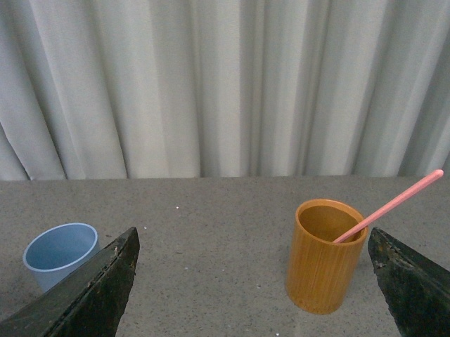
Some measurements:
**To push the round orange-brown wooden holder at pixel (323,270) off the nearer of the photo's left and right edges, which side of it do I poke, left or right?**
Left

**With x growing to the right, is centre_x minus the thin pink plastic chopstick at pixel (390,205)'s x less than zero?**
Yes

